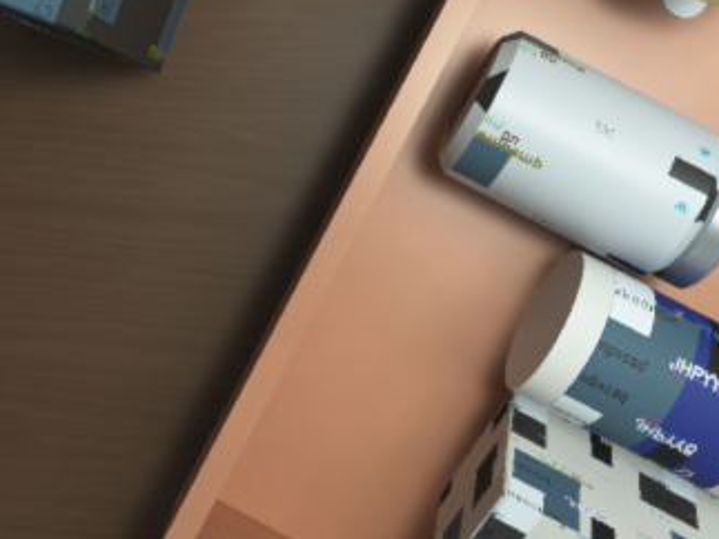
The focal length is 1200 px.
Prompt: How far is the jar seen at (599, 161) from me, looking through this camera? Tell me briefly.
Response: It's 49.5 cm away.

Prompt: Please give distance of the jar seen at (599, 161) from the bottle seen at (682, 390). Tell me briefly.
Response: Close to 10.0 cm.

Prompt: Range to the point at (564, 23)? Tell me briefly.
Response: Roughly 55.9 cm.

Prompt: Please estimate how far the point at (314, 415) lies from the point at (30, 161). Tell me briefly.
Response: It comes to 18.0 cm.

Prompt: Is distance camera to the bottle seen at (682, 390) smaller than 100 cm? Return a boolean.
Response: True

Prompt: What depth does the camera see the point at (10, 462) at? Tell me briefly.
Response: 57.1 cm, roughly.

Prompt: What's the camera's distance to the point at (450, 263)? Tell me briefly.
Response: Depth: 56.8 cm.

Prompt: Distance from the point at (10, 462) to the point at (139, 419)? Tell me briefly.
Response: Somewhere around 6.5 cm.

